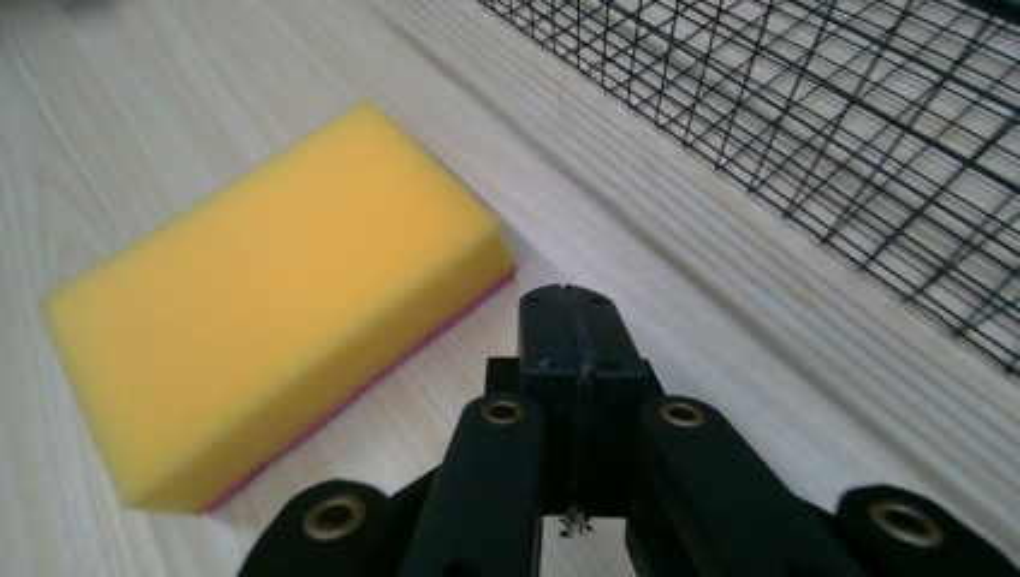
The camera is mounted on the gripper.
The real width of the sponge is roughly 7.1 centimetres.
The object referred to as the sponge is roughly 10.8 centimetres long.
